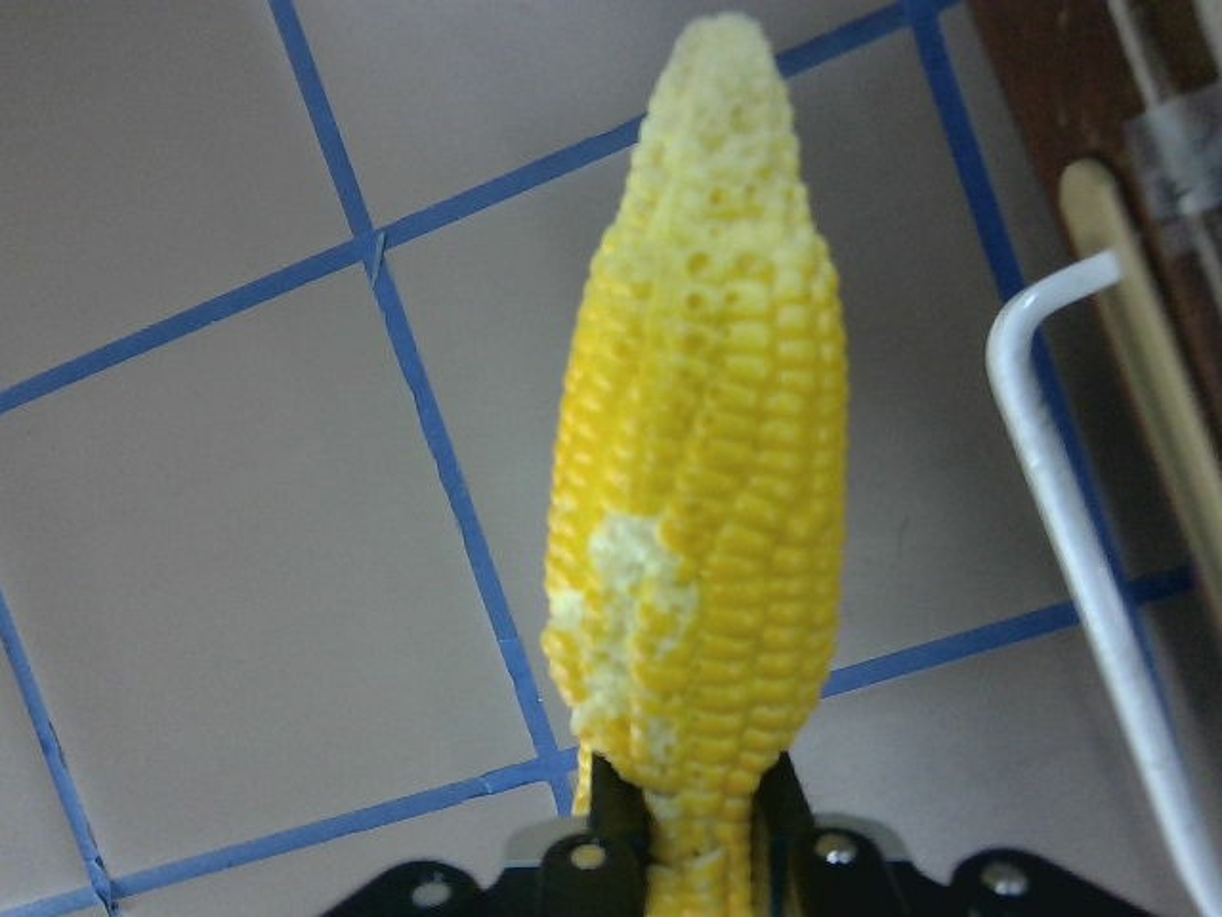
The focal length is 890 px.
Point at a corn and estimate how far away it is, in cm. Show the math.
Position in the image: (697, 516)
Edges: (556, 457), (844, 473)
Span in pixels = sqrt((844 - 556)^2 + (473 - 457)^2) = 288 px
Real span ≈ 4.2 cm
Distance from the camera = focal length * real span / span in pixels = 890 * 4.2 / 288 = 13.0 cm
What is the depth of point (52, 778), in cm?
43.8
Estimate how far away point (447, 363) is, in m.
0.386
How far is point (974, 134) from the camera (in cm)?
34.4
